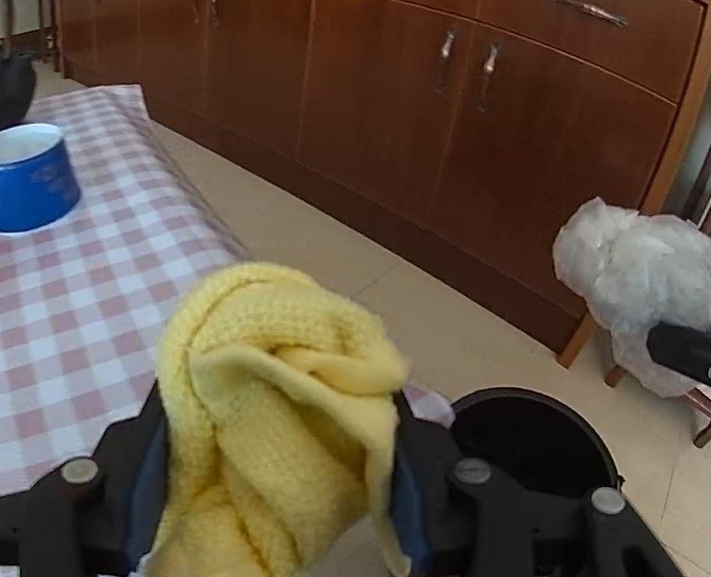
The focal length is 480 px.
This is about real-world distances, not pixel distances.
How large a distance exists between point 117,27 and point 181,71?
1.413 feet

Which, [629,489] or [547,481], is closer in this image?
[547,481]

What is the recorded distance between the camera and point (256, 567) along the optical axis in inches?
3.13

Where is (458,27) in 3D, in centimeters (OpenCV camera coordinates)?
(20.4, -46.5, 75.9)

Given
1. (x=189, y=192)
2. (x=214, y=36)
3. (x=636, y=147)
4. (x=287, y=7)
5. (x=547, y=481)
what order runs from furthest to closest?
(x=214, y=36) → (x=287, y=7) → (x=636, y=147) → (x=547, y=481) → (x=189, y=192)

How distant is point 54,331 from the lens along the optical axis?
20.8cm

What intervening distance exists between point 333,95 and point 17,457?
3.237 ft

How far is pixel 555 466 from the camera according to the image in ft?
1.781

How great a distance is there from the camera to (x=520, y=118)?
0.779 meters

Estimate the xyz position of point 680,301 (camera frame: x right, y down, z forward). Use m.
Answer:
(0.131, 0.007, 0.157)

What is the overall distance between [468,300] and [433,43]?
543 millimetres

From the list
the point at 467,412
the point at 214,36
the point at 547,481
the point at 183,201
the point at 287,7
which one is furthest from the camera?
the point at 214,36

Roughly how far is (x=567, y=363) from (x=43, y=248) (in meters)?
0.950

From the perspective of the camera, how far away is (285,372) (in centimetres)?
8.5

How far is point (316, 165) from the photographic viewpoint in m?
1.129

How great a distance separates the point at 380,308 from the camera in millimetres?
964

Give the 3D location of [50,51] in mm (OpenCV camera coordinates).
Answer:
(-1518, -1217, 1831)

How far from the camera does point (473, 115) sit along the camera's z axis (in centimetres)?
83.0

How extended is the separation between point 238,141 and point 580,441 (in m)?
1.129

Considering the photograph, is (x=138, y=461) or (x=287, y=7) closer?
(x=138, y=461)

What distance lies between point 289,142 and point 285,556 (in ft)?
3.775

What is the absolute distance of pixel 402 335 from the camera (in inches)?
36.09

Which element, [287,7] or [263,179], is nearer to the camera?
[287,7]
